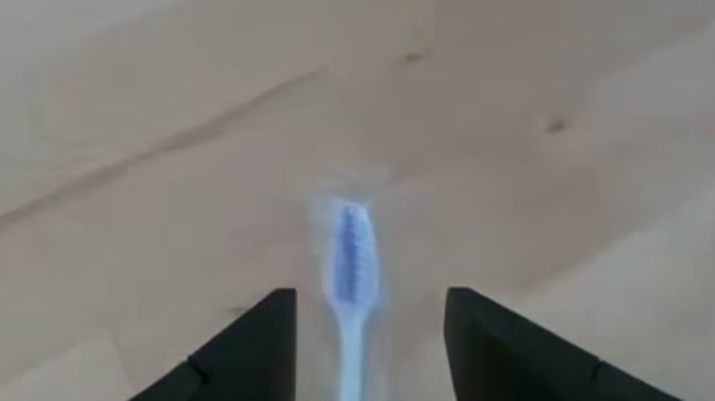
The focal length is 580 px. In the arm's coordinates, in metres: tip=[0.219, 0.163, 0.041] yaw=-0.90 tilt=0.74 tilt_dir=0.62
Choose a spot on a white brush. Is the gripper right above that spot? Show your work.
White brush: at (346, 308)
Going straight down, the gripper lands at: (345, 346)
Gap right in the picture ≈ 0.000 m
Gap up in the picture ≈ 0.010 m
Picture right, in the arm's axes = (cos(yaw), sin(yaw)) = (cos(-0.90), sin(-0.90)) = (0.622, -0.783)
Picture up, in the arm's axes = (-sin(yaw), cos(yaw)) = (0.783, 0.622)
Move = gap right × picture right + gap up × picture up = 0.000 × (0.622, -0.783) + 0.010 × (0.783, 0.622) = (0.008, 0.006) m
Target = tip + move = (0.219, 0.163) + (0.008, 0.006) = (0.227, 0.169) m
Length of the move = √(0.008² + 0.006²) = 0.010 m
Lined up (within 0.02 m)? 0.010 < 0.02, so yes
